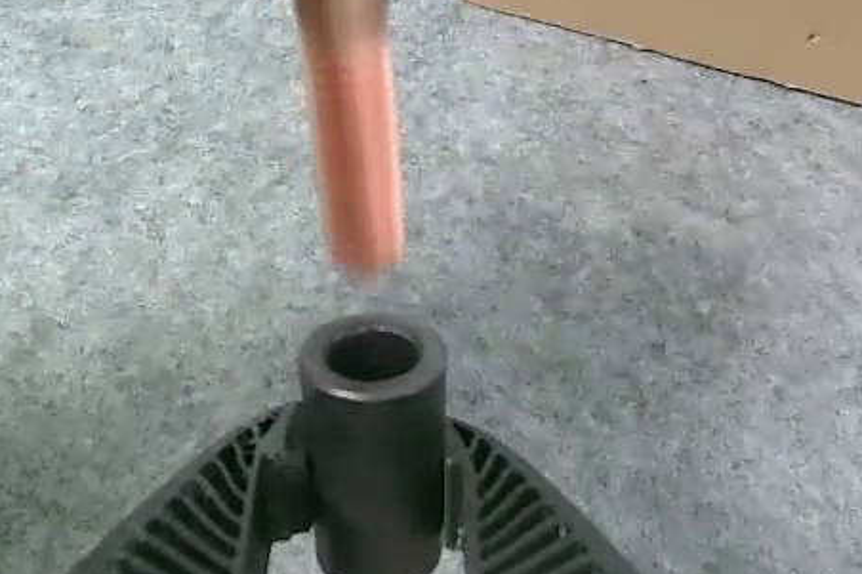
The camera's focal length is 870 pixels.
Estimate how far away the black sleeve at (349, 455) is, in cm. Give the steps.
Physical span ≈ 2.6 cm
Opposite edges: (262, 460), (447, 451)
Span in the image = sqrt((447 - 262)^2 + (460 - 451)^2) = 185 px
Distance from the camera = focal length * physical span / span in the image = 870 * 2.6 / 185 = 12.2 cm
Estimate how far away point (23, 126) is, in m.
0.288
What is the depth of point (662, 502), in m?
0.229
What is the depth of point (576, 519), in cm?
10.4
